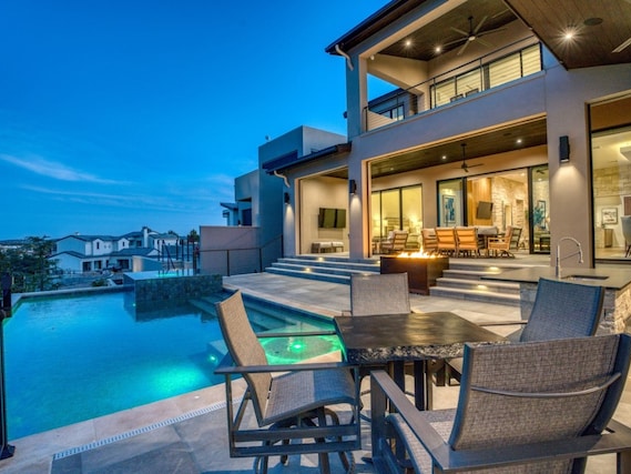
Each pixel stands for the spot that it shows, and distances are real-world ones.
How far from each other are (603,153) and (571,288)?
655 cm

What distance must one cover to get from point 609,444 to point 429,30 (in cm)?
1054

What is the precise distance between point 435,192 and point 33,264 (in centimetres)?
1619

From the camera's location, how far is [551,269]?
406 cm

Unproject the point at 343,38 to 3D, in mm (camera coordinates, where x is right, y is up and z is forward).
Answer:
(779, 5592, 9400)

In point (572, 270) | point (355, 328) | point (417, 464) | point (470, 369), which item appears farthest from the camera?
point (572, 270)

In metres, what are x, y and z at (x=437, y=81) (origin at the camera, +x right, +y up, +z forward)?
(4.10, 5.22, 11.19)

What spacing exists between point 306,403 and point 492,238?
27.9ft

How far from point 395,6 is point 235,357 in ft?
30.2

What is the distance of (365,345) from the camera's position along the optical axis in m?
1.72

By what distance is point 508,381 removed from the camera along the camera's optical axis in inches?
37.1

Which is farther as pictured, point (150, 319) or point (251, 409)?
point (150, 319)

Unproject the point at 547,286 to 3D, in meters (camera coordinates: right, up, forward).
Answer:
(1.55, -0.33, 2.22)

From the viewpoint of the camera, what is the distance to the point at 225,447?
2016 mm

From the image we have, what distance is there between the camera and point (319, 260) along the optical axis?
10538 millimetres

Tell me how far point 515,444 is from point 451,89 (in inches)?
476

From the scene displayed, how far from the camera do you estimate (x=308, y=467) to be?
1.86m

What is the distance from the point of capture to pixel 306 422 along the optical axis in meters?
1.77

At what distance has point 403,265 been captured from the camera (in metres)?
6.87

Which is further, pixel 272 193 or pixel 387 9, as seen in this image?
pixel 272 193

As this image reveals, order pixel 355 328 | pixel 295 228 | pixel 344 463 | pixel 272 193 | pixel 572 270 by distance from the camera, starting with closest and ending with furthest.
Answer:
pixel 344 463
pixel 355 328
pixel 572 270
pixel 295 228
pixel 272 193

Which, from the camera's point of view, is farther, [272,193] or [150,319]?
[272,193]

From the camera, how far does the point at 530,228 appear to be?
9.19 meters
